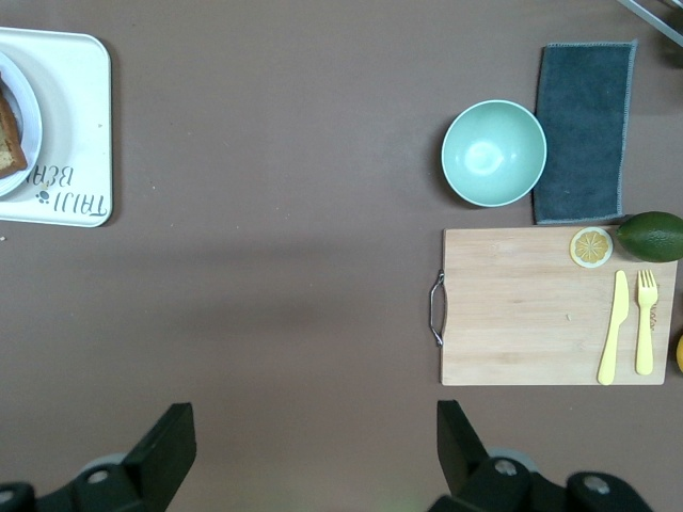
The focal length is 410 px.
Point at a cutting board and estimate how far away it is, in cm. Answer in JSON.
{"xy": [527, 317], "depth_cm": 60.2}
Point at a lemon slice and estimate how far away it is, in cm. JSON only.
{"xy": [591, 245], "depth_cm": 57.9}
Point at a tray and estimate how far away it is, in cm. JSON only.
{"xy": [65, 191], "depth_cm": 60.3}
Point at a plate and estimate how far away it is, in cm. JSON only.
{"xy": [17, 91], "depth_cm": 57.7}
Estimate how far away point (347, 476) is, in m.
0.658
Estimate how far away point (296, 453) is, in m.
0.656
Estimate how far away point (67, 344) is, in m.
0.642
